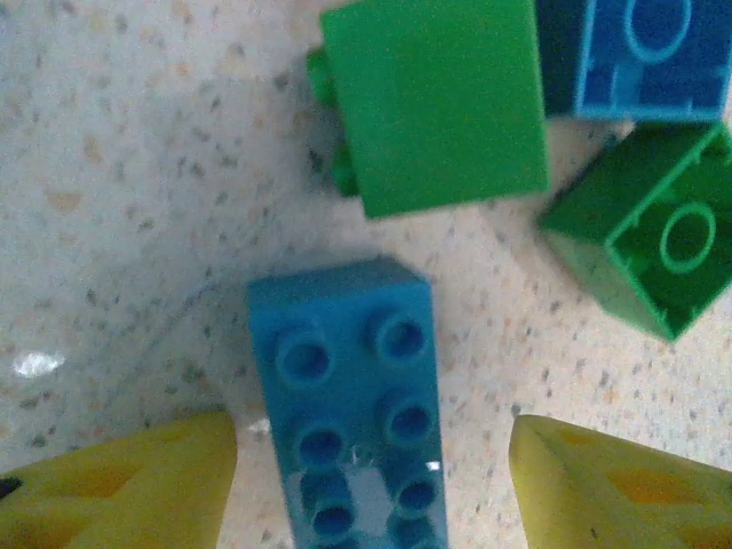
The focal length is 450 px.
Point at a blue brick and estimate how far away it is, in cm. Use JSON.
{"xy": [344, 336], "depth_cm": 7.5}
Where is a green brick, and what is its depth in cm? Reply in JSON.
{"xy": [432, 82], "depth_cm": 6.2}
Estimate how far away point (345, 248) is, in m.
0.091
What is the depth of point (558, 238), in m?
0.094
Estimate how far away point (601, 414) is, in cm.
12.3
